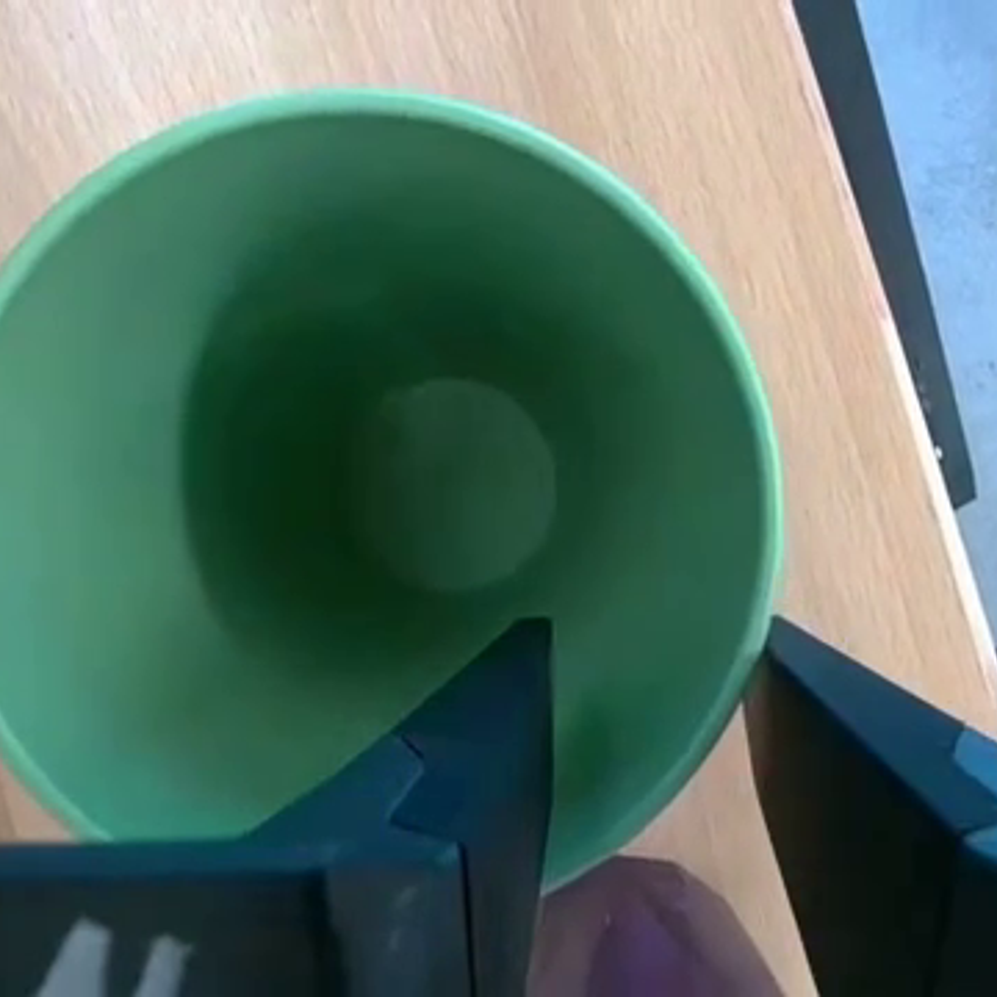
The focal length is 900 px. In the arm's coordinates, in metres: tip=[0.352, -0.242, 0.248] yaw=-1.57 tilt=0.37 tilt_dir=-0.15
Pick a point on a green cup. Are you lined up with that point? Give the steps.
Green cup: pixel (350, 472)
Where the gripper would land: (660, 653)
Gap right in the picture: about -0.052 m
Gap up in the picture: about 0.024 m
Picture right, in the arm's axes = (cos(yaw), sin(yaw)) = (cos(-1.57), sin(-1.57)) = (0.001, -1.000)
Picture up, in the arm's axes = (-sin(yaw), cos(yaw)) = (1.000, 0.001)
Move = gap right * picture right + gap up * picture up = -0.052 * (0.001, -1.000) + 0.024 * (1.000, 0.001) = (0.024, 0.052) m
Goal = tip + move = (0.352, -0.242) + (0.024, 0.052) = (0.376, -0.190) m
Length of the move = sqrt(0.024^2 + 0.052^2) = 0.057 m
Lined up (within 0.02 m)? 0.057 >= 0.02, so no
